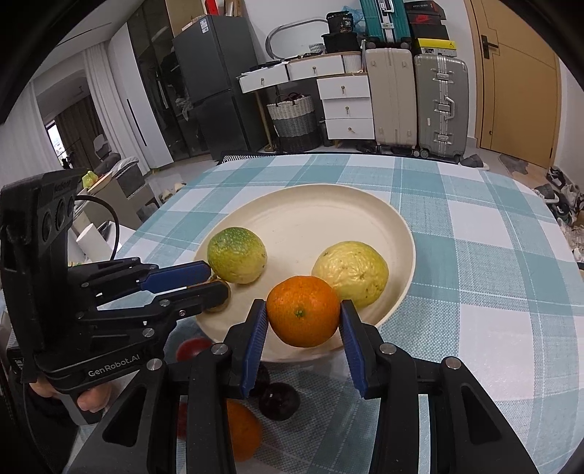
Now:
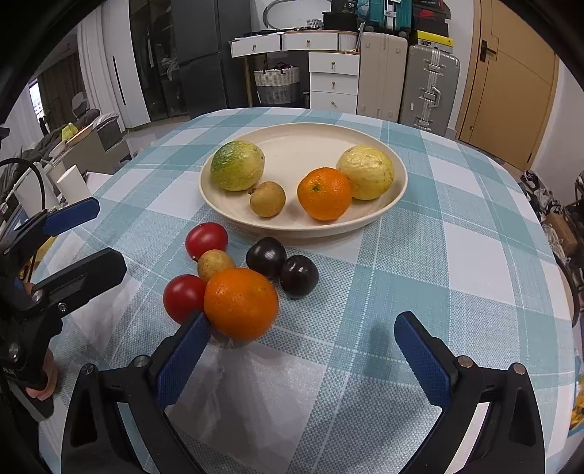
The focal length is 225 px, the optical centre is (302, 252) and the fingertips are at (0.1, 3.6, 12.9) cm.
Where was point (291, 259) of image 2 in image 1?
[271, 387]
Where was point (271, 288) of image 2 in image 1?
[253, 422]
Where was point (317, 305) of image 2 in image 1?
[299, 426]
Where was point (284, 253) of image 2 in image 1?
[268, 379]
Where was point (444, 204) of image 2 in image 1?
[464, 275]
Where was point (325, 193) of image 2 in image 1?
[306, 320]
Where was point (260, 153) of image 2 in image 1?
[254, 242]
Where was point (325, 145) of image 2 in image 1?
[326, 213]
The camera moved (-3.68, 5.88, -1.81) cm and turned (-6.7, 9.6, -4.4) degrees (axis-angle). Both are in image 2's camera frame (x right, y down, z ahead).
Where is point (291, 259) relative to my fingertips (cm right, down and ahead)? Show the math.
In image 1: (271, 387)
Lens distortion: too large to triangulate
Depth ≈ 12.8 cm
Right of the camera = (x - centre x) · depth / focal length = (291 - 302) · 12.8 / 225 = -0.6 cm
Down from the camera = (y - centre y) · depth / focal length = (259 - 252) · 12.8 / 225 = 0.4 cm
From the fingertips = (right, down, depth) - fingertips = (-0.6, 0.4, 12.8) - (0.1, 3.6, 12.9) = (-0.7, -3.2, -0.1) cm
Between the fingers? no
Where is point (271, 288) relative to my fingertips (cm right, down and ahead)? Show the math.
In image 1: (253, 422)
Lens distortion: too large to triangulate
Depth ≈ 11.1 cm
Right of the camera = (x - centre x) · depth / focal length = (271 - 302) · 11.1 / 225 = -1.5 cm
Down from the camera = (y - centre y) · depth / focal length = (288 - 252) · 11.1 / 225 = 1.8 cm
From the fingertips = (right, down, depth) - fingertips = (-1.5, 1.8, 11.1) - (0.1, 3.6, 12.9) = (-1.6, -1.8, -1.8) cm
Between the fingers? no
